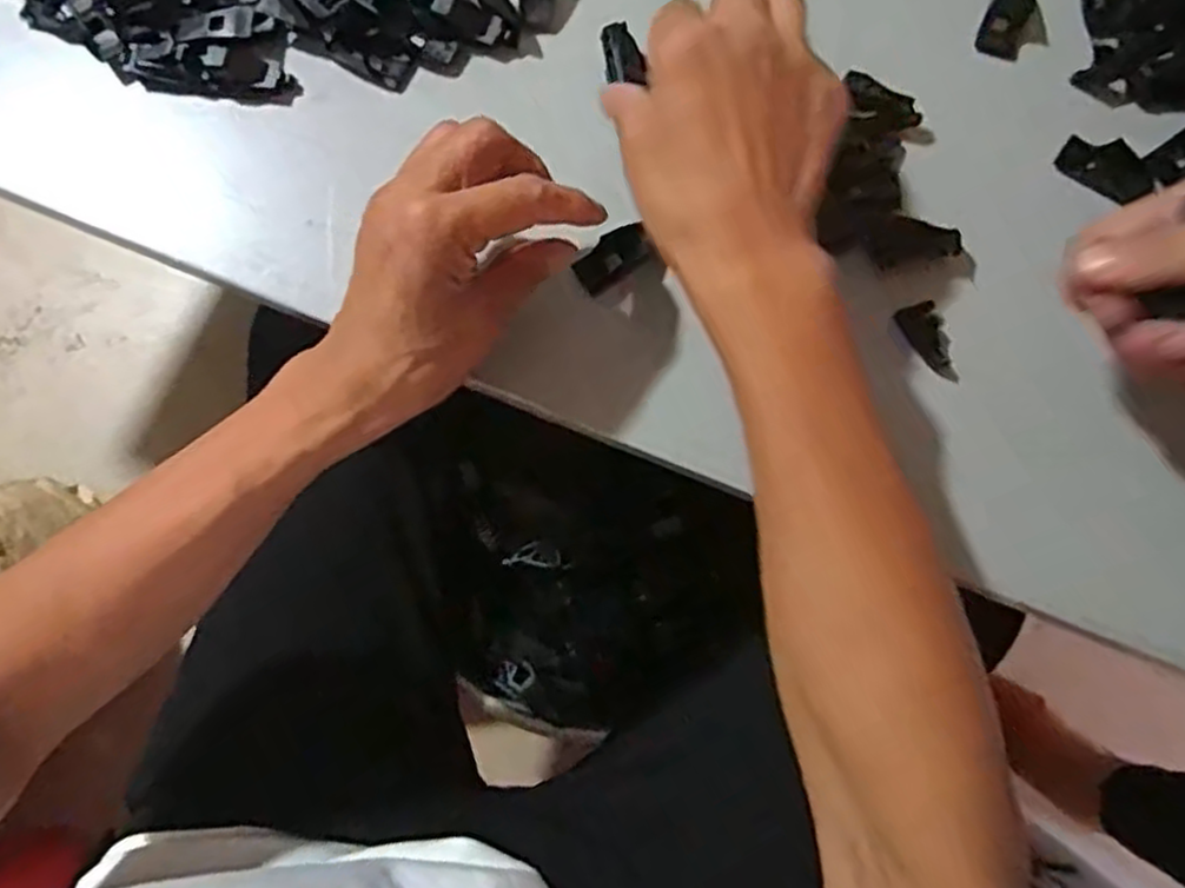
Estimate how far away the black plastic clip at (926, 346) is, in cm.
36.5
